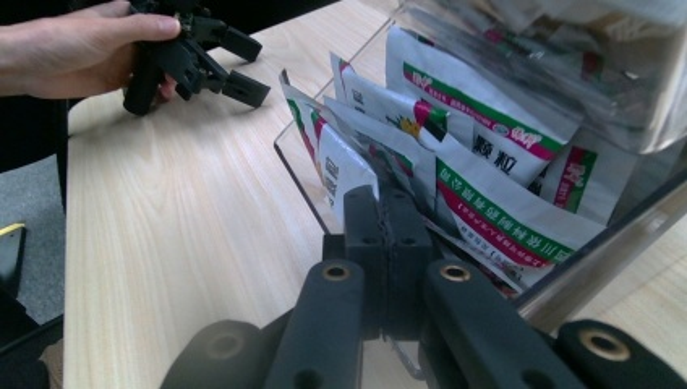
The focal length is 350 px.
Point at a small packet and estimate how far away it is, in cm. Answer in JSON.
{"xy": [520, 136], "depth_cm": 10.4}
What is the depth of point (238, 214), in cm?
25.4
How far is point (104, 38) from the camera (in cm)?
27.3
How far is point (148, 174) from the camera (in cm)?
30.0
